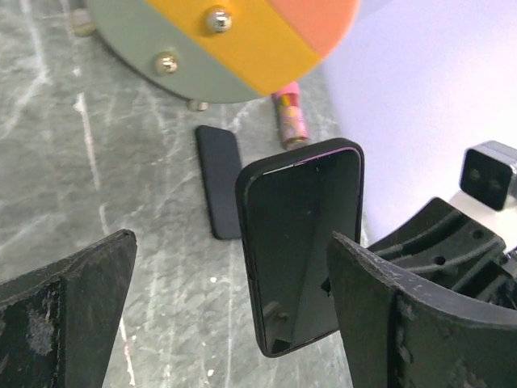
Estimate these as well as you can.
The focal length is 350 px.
The separation between the fingertips and the black phone located at x=300, y=186 measures 55 mm.
